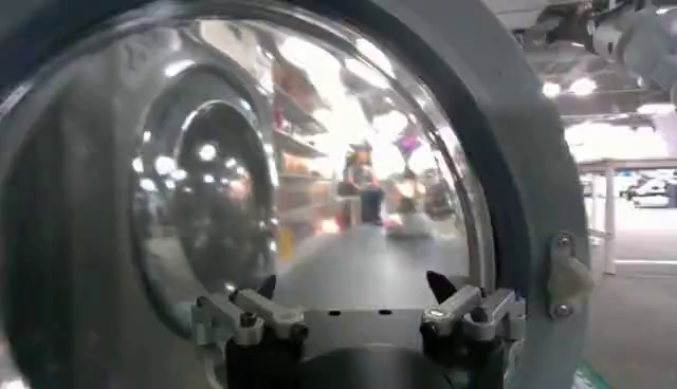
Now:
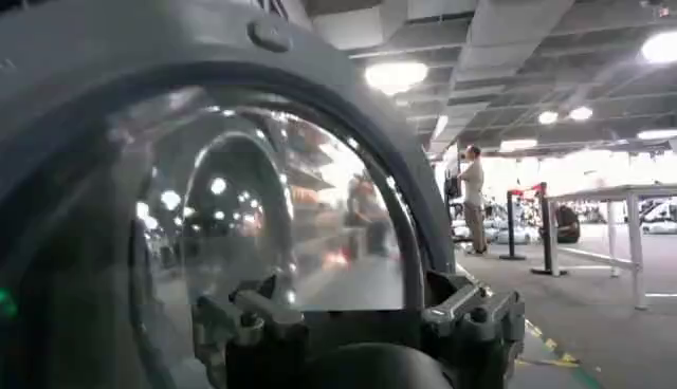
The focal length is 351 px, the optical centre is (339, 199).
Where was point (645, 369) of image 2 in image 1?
[596, 322]
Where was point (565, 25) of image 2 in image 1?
out of view
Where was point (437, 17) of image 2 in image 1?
out of view
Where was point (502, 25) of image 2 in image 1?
out of view
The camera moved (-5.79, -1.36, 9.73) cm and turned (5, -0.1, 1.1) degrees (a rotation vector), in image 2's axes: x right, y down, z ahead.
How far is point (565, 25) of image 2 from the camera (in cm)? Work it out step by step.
In image 1: out of view, so can't triangulate
Depth ≈ 636.8 cm
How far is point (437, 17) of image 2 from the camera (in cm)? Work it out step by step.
In image 1: out of view, so can't triangulate
Depth ≈ 695.6 cm
